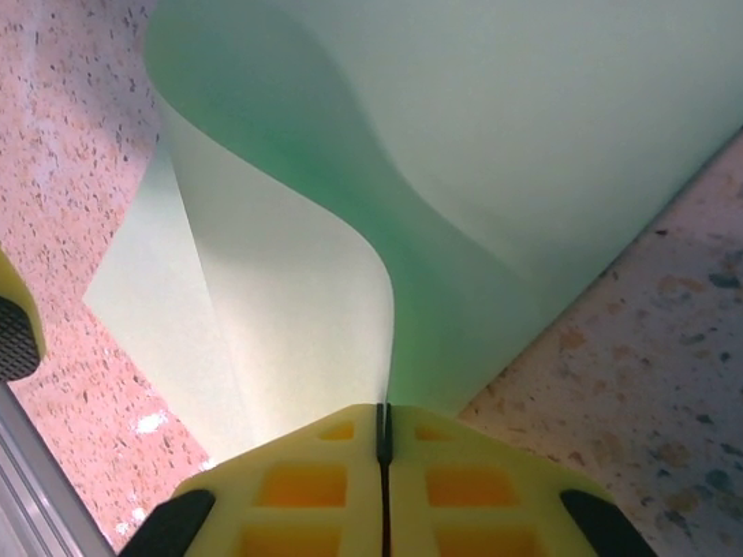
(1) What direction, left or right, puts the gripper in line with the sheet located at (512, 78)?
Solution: right
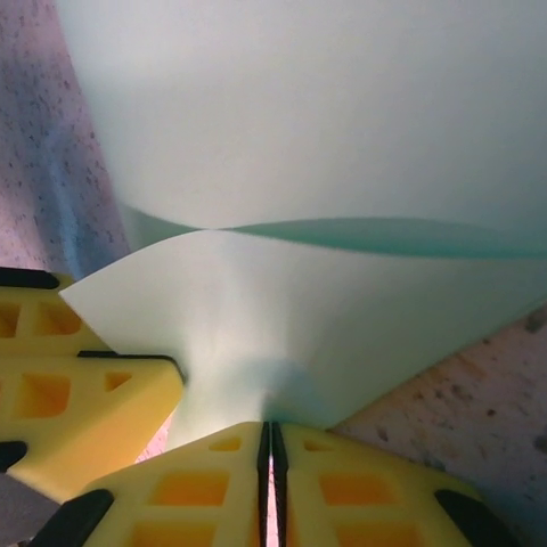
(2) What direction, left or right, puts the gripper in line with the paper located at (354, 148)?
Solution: right
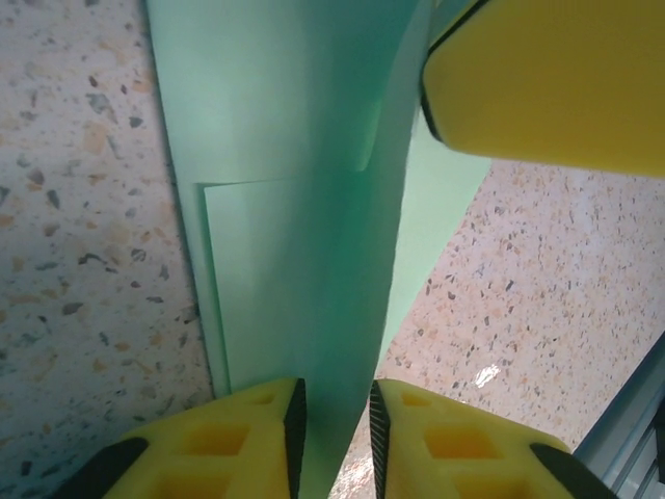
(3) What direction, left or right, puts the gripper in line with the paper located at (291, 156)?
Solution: left
